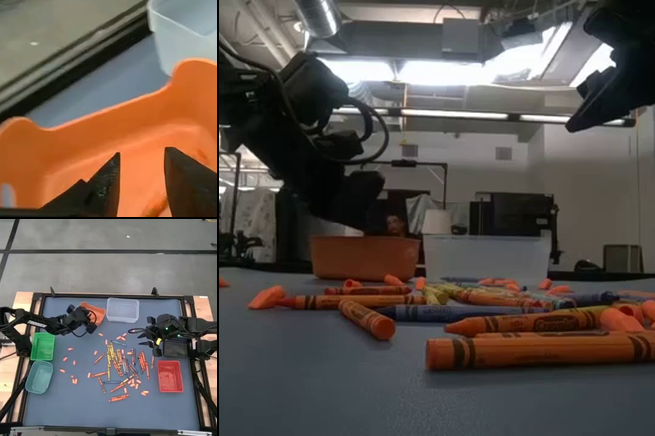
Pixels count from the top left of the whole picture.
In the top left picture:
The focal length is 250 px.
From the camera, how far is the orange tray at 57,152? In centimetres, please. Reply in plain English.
From where the picture was taken, the orange tray at 57,152 is about 19 cm away.
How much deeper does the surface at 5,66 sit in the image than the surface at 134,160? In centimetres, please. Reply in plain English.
The depth of the surface at 5,66 exceeds that of the surface at 134,160 by 157 cm.
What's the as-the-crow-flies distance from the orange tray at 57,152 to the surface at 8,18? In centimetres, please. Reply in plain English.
The direct distance between the orange tray at 57,152 and the surface at 8,18 works out to 232 cm.
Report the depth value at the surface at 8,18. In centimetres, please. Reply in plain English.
Relative to the camera, the surface at 8,18 sits at a depth of 220 cm.
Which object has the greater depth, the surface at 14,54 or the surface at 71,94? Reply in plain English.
From the camera's viewpoint, the farther of the surface at 14,54 and the surface at 71,94 is the surface at 14,54.
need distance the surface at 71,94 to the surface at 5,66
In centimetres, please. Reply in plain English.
The distance of the surface at 71,94 from the surface at 5,66 is about 168 cm.
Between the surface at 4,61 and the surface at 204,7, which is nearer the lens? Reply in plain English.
From the camera's viewpoint, the closer of the surface at 204,7 and the surface at 4,61 is the surface at 204,7.
